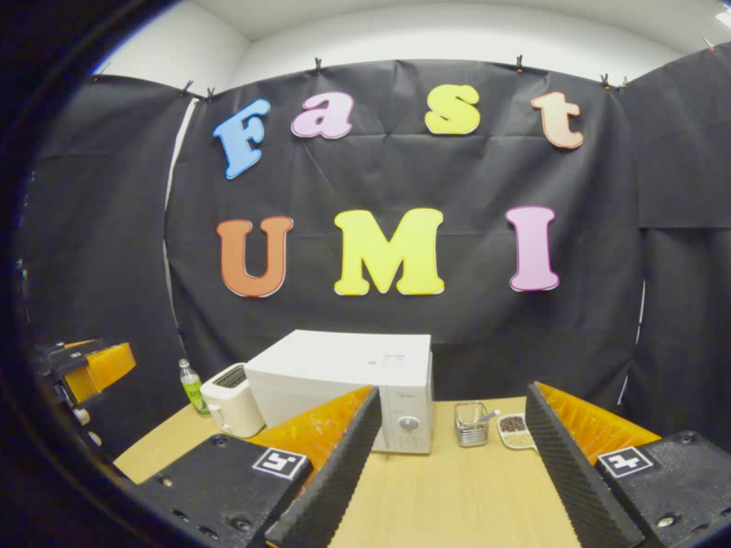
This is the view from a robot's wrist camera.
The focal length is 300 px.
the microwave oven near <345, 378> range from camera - 55.5 centimetres.
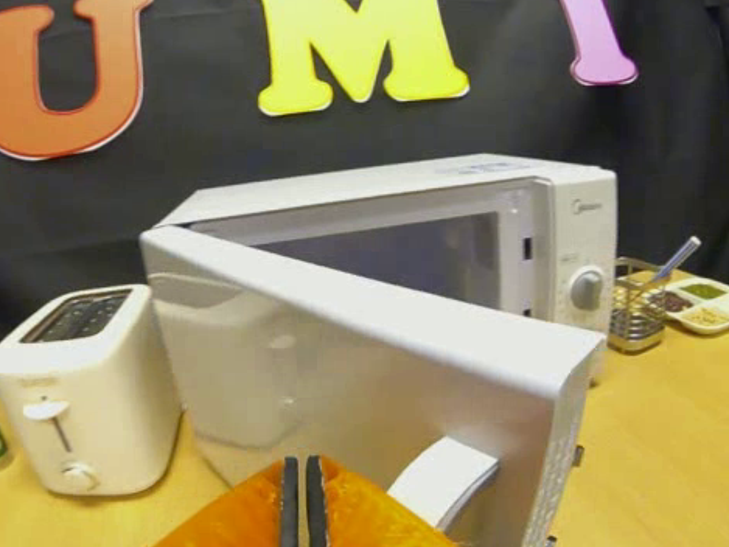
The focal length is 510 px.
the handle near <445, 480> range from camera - 12.5 centimetres.
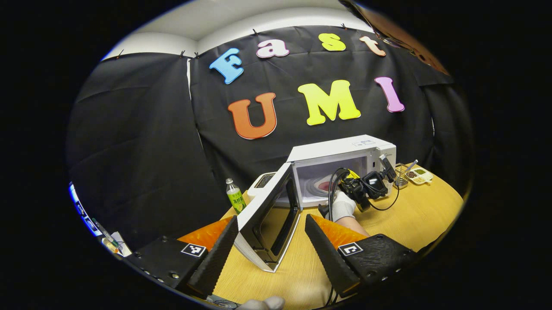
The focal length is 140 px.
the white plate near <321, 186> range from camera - 55.1 centimetres.
